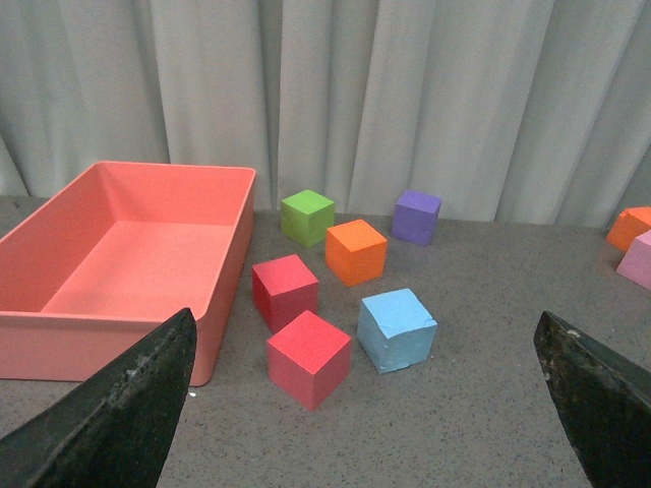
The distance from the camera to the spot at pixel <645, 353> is 48.4 cm.
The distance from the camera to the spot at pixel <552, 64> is 60.0 cm.
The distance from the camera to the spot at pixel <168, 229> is 64.8 cm.
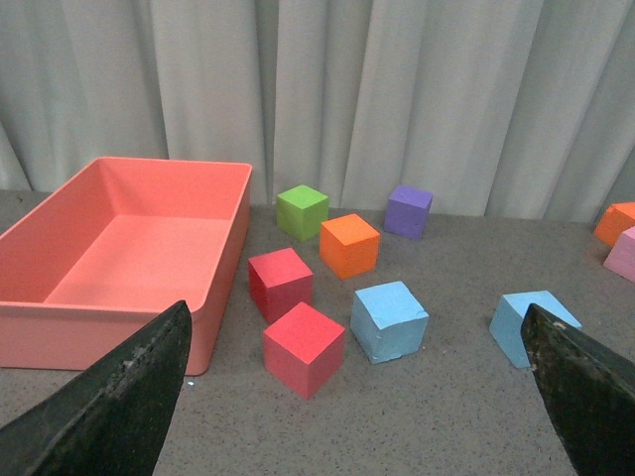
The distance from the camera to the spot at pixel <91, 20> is 56.0 cm.
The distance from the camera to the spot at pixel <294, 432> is 36.6 cm.
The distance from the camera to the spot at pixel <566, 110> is 61.7 cm.
